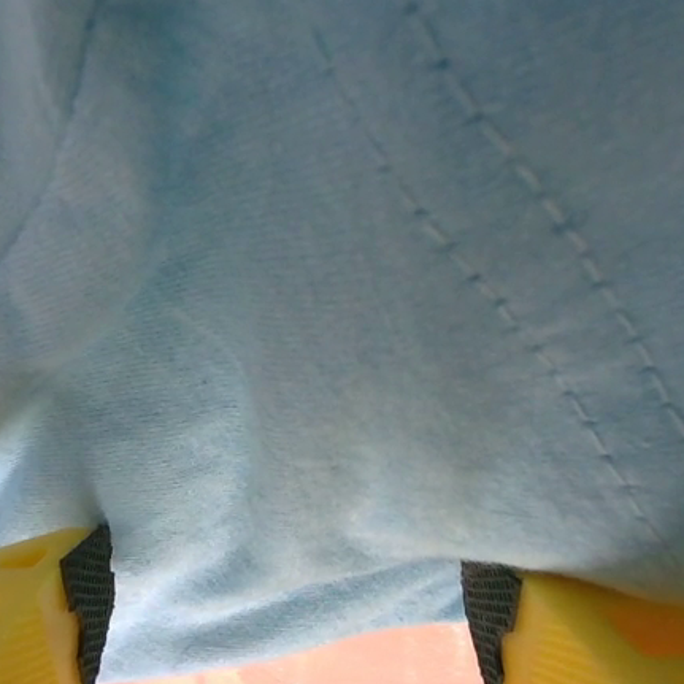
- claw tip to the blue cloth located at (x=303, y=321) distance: 4.4 centimeters.
